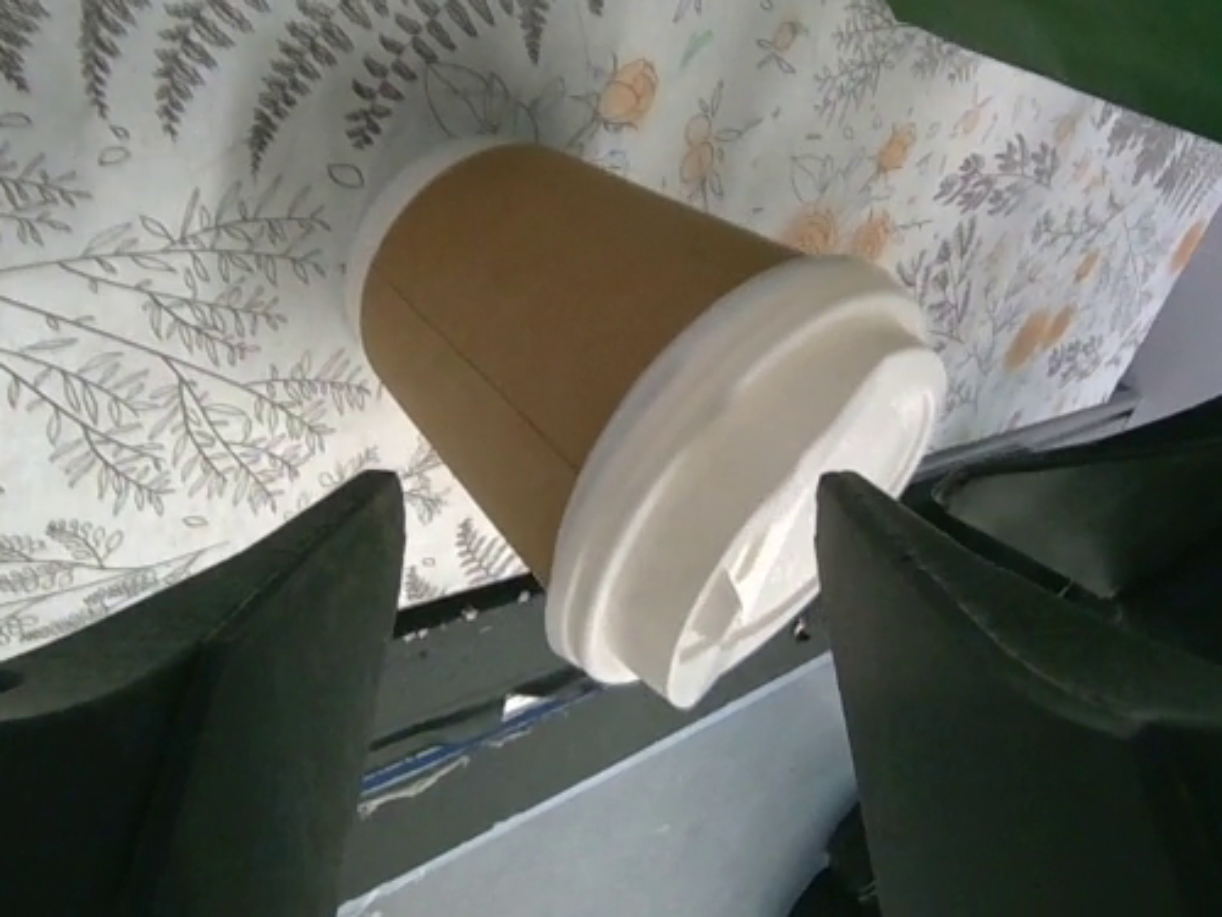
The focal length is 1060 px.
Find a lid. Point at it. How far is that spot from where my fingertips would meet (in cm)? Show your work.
Where the fingertips would meet: at (612, 476), depth ≈ 14.9 cm
Lid: at (793, 392), depth ≈ 16.5 cm
Forward = object depth − fingertip depth = 16.5 − 14.9 = 1.6 cm
Right of the fingertips ≈ 2.8 cm
Down from the fingertips ≈ -1.1 cm
Straight-line distance = √(forward² + right² + down²) = √(1.6² + 2.8² + (-1.1)²) = 3.4 cm
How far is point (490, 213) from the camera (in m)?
0.20
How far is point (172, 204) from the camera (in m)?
0.19
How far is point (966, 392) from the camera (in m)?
0.54
